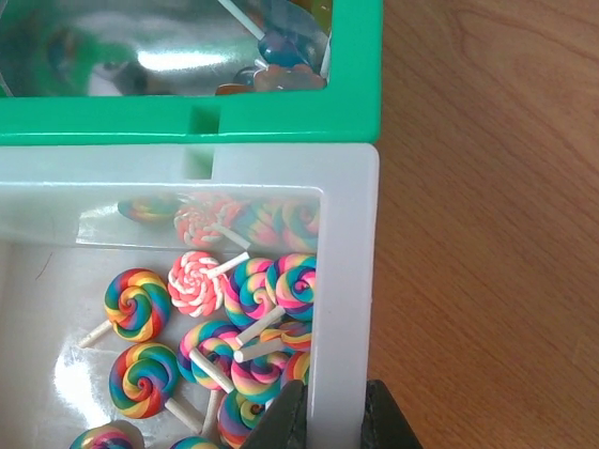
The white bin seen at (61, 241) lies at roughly 0.161 metres from the camera.
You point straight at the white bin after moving 0.107 metres to the left and 0.007 metres up.
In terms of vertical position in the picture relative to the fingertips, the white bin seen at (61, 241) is further up.
